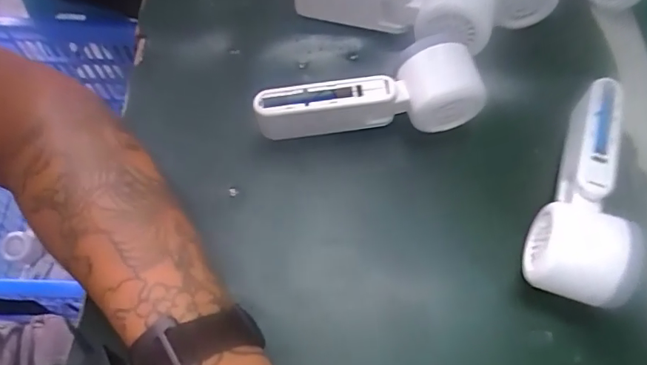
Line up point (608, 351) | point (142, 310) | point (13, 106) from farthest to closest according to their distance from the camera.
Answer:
point (608, 351) → point (13, 106) → point (142, 310)

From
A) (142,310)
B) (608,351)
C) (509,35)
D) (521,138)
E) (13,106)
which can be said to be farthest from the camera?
(509,35)

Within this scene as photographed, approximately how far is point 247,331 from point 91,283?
0.303ft

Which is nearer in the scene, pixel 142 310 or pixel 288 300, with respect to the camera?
pixel 142 310

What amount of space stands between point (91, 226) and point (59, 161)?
0.141 feet

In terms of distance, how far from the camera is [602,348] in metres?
0.32

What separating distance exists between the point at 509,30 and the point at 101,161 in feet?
1.09

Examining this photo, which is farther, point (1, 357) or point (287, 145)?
point (1, 357)

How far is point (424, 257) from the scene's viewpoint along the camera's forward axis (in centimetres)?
35.0

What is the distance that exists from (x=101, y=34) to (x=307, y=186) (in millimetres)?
600

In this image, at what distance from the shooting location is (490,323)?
338 millimetres

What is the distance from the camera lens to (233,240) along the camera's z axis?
361 millimetres

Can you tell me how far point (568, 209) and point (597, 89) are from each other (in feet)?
0.33

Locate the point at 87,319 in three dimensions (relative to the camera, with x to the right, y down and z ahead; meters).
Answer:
(-0.145, 0.084, 0.305)

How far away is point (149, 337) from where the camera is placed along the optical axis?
0.803 feet

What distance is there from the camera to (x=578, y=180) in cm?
33.0

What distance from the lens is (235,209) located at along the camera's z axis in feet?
1.20

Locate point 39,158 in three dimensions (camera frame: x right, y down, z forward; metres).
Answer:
(-0.162, -0.014, 0.283)

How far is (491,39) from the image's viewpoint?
394 mm

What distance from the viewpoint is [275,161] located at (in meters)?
0.37

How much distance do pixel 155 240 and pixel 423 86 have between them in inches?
8.25

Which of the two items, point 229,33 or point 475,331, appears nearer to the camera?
point 475,331

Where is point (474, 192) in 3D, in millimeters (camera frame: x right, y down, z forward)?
(108, 7, 354)
